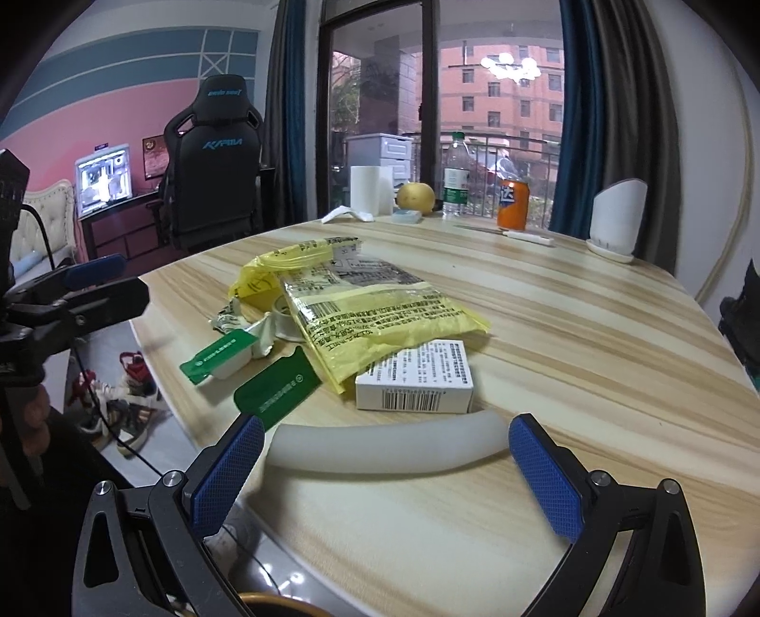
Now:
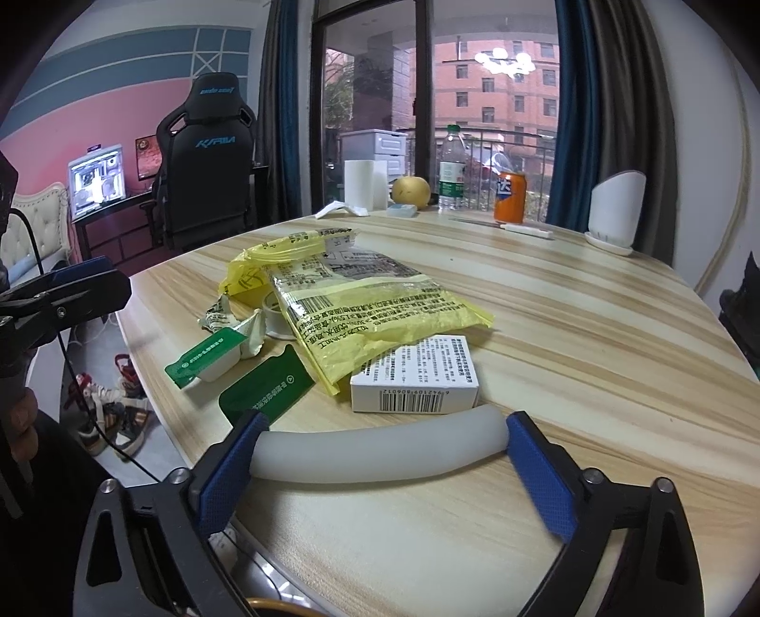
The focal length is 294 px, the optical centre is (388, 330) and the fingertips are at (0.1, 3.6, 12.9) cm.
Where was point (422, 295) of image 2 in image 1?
[424, 302]
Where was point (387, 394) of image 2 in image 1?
[389, 393]
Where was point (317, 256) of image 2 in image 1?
[325, 263]
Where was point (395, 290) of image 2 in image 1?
[399, 297]
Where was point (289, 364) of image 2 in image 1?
[298, 364]
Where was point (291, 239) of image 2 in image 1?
[301, 247]
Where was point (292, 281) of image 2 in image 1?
[302, 287]
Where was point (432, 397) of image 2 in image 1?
[430, 396]
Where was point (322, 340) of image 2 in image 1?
[330, 343]
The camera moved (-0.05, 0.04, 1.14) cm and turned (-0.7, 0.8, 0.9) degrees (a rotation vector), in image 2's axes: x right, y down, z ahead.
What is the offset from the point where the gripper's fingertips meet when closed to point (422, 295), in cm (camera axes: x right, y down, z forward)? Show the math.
Same point in image 1: (424, 302)
Lens distortion: small
Corrected for the turn = (424, 302) rotated by (0.7, -0.8, -0.9) degrees = (419, 298)
Disparity in x = 419 - 422 = -3 px, too small to triangulate
Depth by eye ≈ 16.6 cm
Right of the camera = (x - centre x) × depth / focal length = (422 - 388) × 16.6 / 294 = 1.9 cm
Down from the camera = (y - centre y) × depth / focal length = (295 - 330) × 16.6 / 294 = -2.0 cm
Offset = (right, down, depth) - fingertips = (1.9, -2.0, 16.6) - (0.1, 3.6, 12.9) = (1.8, -5.6, 3.7) cm
Between the fingers? no
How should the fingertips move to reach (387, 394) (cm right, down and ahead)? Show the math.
Same point in image 1: (389, 393)
Lens distortion: small
Corrected for the turn = (389, 393) rotated by (0.7, -0.8, -0.9) degrees = (386, 389)
Disparity in y = 389 - 394 = -5 px, too small to triangulate
Depth by eye ≈ 12.0 cm
Right of the camera = (x - centre x) × depth / focal length = (387 - 388) × 12.0 / 294 = 0.0 cm
Down from the camera = (y - centre y) × depth / focal length = (394 - 330) × 12.0 / 294 = 2.6 cm
Offset = (right, down, depth) - fingertips = (0.0, 2.6, 12.0) - (0.1, 3.6, 12.9) = (-0.1, -1.0, -0.9) cm
Between the fingers? maybe
